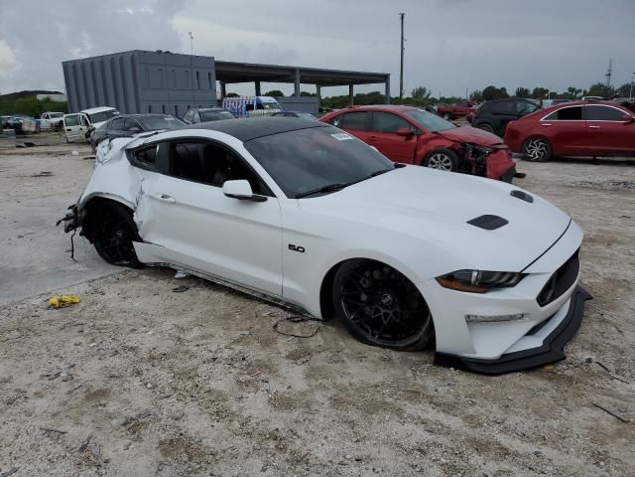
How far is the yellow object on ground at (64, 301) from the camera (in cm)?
437.5
